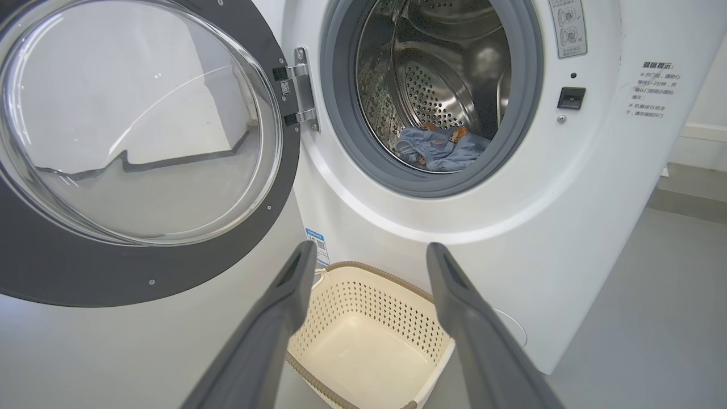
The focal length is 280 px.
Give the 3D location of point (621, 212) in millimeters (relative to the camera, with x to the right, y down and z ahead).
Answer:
(266, 11, 278)

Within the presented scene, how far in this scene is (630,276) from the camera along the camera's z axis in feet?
2.038

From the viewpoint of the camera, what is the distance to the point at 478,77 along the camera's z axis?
24.52 inches

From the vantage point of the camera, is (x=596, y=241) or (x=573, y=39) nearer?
(x=573, y=39)

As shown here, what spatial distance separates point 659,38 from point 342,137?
0.394 metres

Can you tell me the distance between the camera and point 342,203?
544mm

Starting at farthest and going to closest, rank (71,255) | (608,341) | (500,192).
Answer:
(608,341), (500,192), (71,255)

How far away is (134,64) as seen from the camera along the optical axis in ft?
1.030

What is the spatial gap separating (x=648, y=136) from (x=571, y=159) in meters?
0.067

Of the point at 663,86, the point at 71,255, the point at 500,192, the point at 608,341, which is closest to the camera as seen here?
the point at 663,86

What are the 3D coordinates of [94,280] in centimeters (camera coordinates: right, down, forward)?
(-28.7, 8.4, 28.5)

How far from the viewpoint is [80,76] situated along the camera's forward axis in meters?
0.288

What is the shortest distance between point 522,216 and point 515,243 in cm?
4.1

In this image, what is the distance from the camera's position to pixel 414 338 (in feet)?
1.729

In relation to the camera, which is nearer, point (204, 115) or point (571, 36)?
point (571, 36)

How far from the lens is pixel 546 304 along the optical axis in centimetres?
37.9

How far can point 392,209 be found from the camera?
49.8 centimetres

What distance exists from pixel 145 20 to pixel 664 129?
21.39 inches

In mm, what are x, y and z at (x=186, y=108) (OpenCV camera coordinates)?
(-234, -125, 363)

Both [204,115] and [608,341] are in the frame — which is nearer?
[204,115]

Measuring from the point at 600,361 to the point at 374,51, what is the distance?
72.7cm

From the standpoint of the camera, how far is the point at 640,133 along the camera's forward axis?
0.795 ft

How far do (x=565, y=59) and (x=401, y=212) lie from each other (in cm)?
30.3
